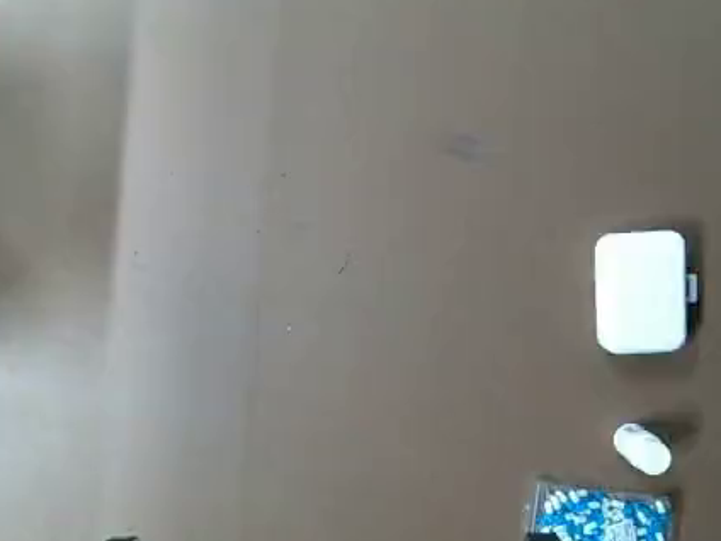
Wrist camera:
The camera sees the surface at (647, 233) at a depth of 58.3 cm.
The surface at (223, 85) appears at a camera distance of 60.5 cm.
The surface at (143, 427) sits 62.3 cm from the camera.
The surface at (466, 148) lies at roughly 60.5 cm from the camera.
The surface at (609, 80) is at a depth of 60.0 cm.
